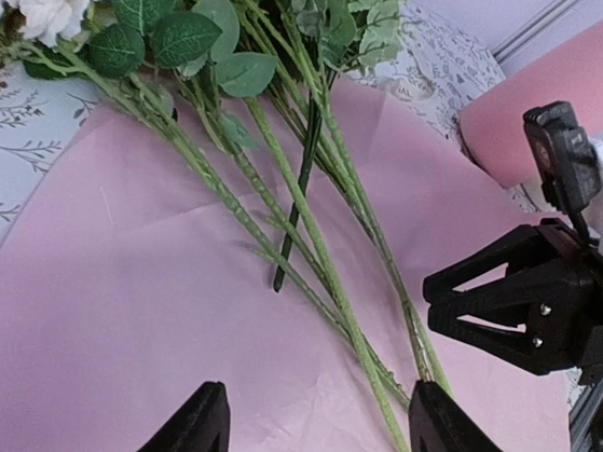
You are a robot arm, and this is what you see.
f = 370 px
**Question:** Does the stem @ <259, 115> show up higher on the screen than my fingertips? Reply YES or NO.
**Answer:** YES.

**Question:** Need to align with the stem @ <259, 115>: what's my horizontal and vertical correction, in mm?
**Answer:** 38 millimetres left, 47 millimetres up.

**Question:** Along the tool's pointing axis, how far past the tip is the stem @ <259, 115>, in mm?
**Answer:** 162 millimetres.

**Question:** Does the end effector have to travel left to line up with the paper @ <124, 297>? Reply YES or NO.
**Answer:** YES.

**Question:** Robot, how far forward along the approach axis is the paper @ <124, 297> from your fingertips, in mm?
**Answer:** 64 millimetres.

